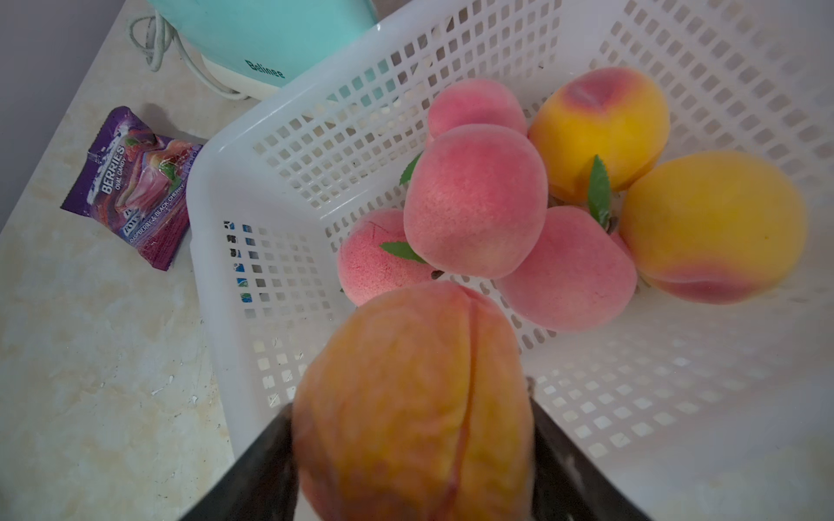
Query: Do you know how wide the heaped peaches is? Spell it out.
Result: seventy millimetres
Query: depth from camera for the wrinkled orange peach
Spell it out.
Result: seventy-four millimetres
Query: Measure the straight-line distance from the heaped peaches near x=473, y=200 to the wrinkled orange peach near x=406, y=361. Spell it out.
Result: eighty-three millimetres
